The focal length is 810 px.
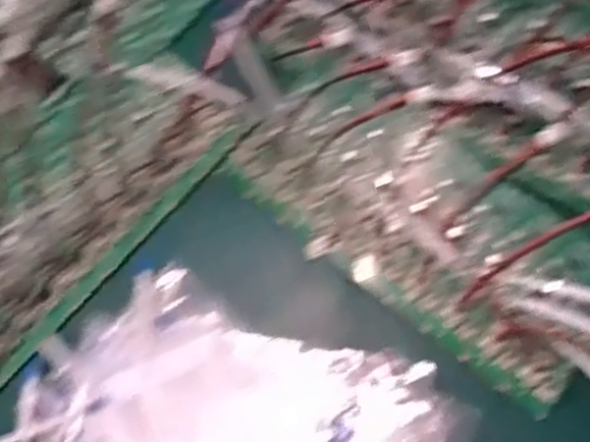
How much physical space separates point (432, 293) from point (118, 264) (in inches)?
5.92

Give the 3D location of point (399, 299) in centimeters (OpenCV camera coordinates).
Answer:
(5.0, 3.7, 38.1)

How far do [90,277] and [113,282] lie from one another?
0.036ft

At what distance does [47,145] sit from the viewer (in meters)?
0.431

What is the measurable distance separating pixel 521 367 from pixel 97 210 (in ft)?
0.709

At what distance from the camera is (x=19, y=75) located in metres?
0.444

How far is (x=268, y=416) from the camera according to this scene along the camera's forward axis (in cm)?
35.9

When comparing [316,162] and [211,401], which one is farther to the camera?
[316,162]

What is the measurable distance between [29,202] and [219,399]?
0.144 metres

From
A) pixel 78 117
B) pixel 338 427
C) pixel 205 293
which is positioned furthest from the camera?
pixel 78 117

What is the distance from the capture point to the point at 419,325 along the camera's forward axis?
1.229ft

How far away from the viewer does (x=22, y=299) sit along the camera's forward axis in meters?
0.385

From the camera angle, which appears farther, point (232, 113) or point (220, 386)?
point (232, 113)

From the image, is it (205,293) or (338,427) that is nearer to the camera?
(338,427)

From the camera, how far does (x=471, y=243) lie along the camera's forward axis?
387 millimetres

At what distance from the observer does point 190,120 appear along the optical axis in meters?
0.425

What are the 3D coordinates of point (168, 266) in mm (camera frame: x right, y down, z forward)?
(-60, 22, 395)

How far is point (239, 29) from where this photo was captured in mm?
399

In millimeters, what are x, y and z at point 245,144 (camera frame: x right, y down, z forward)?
(-25, -39, 414)

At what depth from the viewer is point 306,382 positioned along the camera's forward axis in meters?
0.361

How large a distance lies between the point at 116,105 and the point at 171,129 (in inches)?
1.36

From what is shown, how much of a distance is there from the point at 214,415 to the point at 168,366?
0.103 ft

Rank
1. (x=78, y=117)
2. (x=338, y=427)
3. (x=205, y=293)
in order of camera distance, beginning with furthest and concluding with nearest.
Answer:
(x=78, y=117)
(x=205, y=293)
(x=338, y=427)
